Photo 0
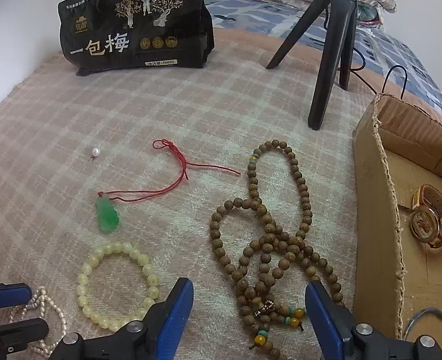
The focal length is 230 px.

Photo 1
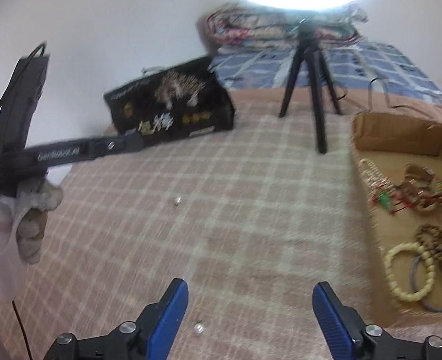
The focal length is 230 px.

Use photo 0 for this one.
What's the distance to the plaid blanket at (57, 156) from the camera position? about 19.7 centimetres
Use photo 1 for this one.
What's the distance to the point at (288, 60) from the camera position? about 77.1 centimetres
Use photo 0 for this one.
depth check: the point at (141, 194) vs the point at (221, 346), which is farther the point at (141, 194)
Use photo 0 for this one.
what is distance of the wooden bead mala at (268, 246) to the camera about 13.7 centimetres
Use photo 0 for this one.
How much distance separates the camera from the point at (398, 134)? about 18.9 centimetres
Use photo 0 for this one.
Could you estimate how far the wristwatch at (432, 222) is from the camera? about 12.6 centimetres
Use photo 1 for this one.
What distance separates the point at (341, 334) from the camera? about 5.9 centimetres
